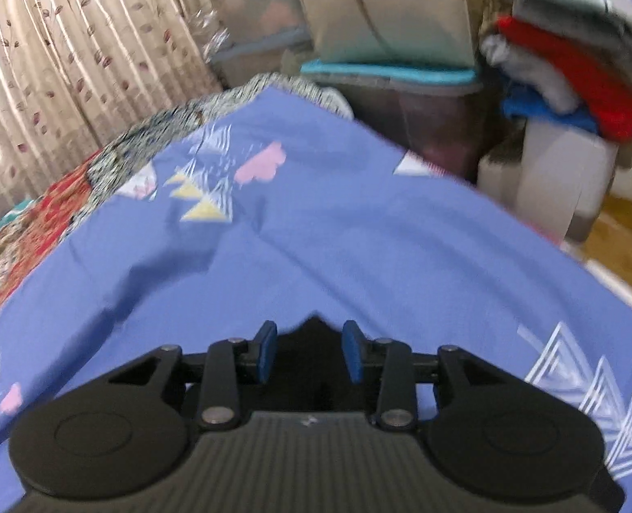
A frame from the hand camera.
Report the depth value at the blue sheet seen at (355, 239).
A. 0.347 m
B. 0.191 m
A.
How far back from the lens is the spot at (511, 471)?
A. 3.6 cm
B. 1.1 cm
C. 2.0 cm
A.
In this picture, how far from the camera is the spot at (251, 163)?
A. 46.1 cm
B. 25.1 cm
A.
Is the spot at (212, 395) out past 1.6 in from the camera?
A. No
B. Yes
B.
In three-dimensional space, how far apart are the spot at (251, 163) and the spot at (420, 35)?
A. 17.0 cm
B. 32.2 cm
B.
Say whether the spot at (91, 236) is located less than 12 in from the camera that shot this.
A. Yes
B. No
B.
